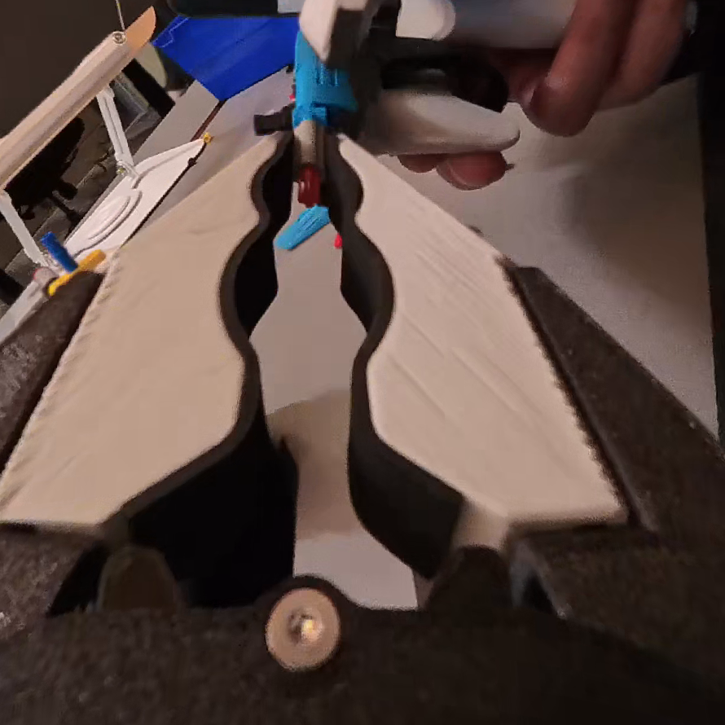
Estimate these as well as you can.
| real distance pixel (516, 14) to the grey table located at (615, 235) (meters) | 0.09 |
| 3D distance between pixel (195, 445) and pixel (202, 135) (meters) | 0.64 |
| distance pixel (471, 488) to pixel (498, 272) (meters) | 0.04 |
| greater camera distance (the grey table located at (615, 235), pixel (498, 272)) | grey table located at (615, 235) |
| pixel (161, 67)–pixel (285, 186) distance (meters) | 4.42 |
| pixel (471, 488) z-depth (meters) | 0.07 |
